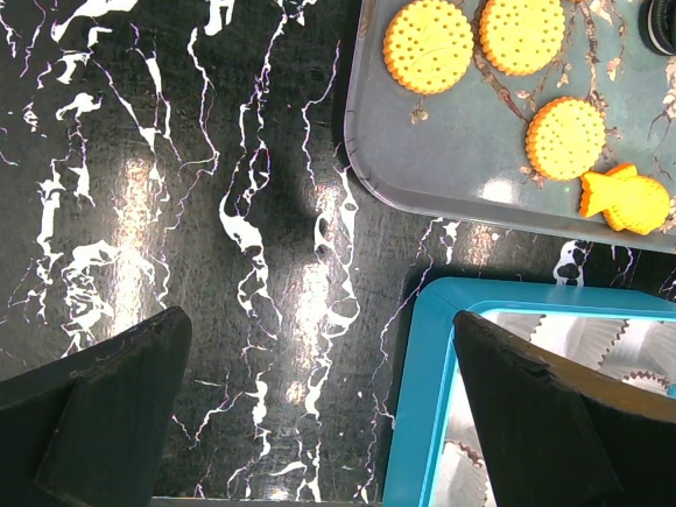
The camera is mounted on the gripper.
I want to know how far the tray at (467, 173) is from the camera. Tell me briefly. The camera is 27.2 centimeters from the tray at (467, 173).
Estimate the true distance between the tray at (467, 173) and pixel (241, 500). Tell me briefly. That's roughly 25.2 centimeters.
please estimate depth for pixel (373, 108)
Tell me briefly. 25.3 centimeters from the camera.
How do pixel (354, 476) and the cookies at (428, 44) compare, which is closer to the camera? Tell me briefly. The nearer one is the cookies at (428, 44).
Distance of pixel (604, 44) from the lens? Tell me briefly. About 27.1 centimeters.
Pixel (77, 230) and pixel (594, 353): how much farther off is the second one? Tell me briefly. The gap is 5.3 centimeters.
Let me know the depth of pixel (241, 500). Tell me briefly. Maybe 29.1 centimeters.
